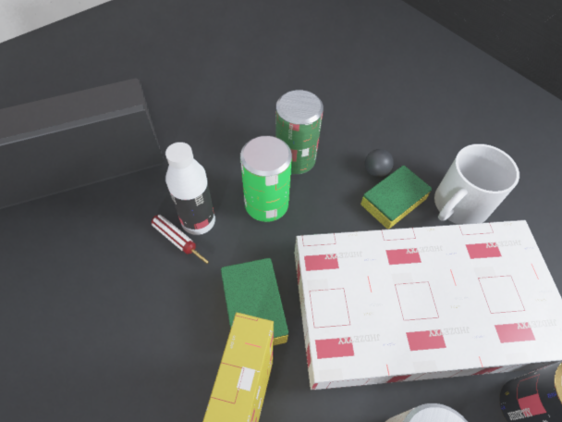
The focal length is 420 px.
Which is closer to the camera if you compare the bottle near <189, 190> and the mug near <483, 175>? Use a full sentence.
In the depth comparison of the bottle near <189, 190> and the mug near <483, 175>, the closer one is the bottle.
Which is closer to the camera if you compare the surface at <350, 225> and the can near <266, 178>? Use a full sentence.
In the depth comparison of the surface at <350, 225> and the can near <266, 178>, the closer one is the can near <266, 178>.
Which is closer to the camera if you compare the sponge near <255, 294> and the surface at <237, 387>? Use a full sentence.
In the depth comparison of the sponge near <255, 294> and the surface at <237, 387>, the closer one is the surface at <237, 387>.
Which is closer to the camera if you compare the surface at <407, 69> and the surface at <519, 260>? Use a full sentence.
In the depth comparison of the surface at <407, 69> and the surface at <519, 260>, the closer one is the surface at <519, 260>.
Which is closer to the camera if you compare the surface at <291, 388> and the surface at <234, 240>? Use a full sentence.
In the depth comparison of the surface at <291, 388> and the surface at <234, 240>, the closer one is the surface at <291, 388>.
Report the depth value at the surface at <447, 4>. No need to be exact. Use a full sentence.
The z-distance from the camera to the surface at <447, 4> is 85cm.
Work out how far the can near <266, 178> is from the mug near <483, 175>. No need to be exact. Use a full sentence.
The 3D distance between the can near <266, 178> and the mug near <483, 175> comes to 35cm.
